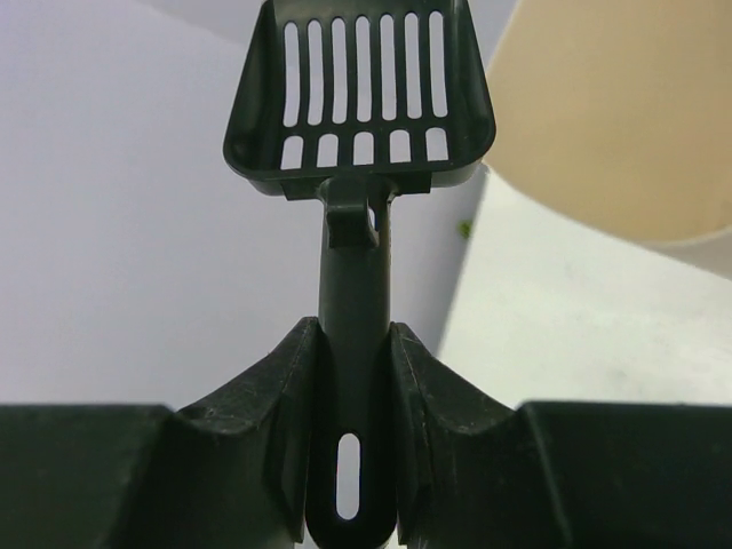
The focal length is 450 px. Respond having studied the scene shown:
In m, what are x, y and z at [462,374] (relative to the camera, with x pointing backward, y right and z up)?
(-0.625, 0.138, -0.141)

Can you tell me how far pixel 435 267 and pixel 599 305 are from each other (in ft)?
1.041

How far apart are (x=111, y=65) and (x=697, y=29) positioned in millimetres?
573

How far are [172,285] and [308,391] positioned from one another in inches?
20.82

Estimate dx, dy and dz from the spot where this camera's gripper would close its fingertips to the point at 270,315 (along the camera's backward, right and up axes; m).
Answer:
(-0.495, -0.130, -0.041)

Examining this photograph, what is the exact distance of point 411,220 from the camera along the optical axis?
72.6 centimetres

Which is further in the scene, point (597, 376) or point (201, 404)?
point (597, 376)

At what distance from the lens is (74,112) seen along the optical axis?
1.697ft

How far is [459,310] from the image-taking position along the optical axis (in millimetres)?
668

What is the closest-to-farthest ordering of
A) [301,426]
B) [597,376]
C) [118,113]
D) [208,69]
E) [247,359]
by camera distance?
[301,426] → [597,376] → [118,113] → [208,69] → [247,359]

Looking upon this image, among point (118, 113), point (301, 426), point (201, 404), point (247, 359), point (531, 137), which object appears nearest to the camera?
point (201, 404)

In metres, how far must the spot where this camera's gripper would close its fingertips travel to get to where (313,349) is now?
0.029

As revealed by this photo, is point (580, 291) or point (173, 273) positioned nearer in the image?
point (580, 291)

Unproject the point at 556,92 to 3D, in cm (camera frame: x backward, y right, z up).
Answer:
(-28.9, 12.5, 11.7)

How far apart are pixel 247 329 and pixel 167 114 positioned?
0.299 m

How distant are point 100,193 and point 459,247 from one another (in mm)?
536

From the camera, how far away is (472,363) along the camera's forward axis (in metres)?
0.613

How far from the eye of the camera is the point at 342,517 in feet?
0.360

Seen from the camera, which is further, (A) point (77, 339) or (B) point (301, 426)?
(A) point (77, 339)

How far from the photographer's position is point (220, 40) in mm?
574

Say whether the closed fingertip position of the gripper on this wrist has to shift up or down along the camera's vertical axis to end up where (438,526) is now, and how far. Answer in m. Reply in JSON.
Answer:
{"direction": "down", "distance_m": 0.020}

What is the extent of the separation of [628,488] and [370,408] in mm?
91

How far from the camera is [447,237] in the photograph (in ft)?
2.492

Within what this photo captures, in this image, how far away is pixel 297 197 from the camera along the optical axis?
16.8 cm

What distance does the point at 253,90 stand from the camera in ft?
0.616

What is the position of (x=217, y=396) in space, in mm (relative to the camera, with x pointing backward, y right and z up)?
(-83, -27, -23)

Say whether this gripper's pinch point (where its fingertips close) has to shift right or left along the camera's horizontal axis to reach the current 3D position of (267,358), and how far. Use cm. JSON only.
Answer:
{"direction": "left", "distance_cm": 2.0}
